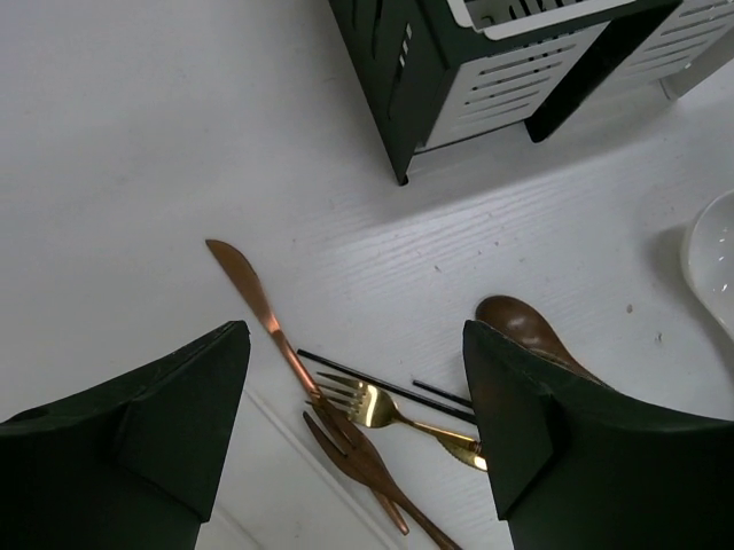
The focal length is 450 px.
Operator: How far is the copper fork located at (350, 452) displaced sideways from the gripper fingers? Give it in inches.
Robot: Maybe 0.2 inches left.
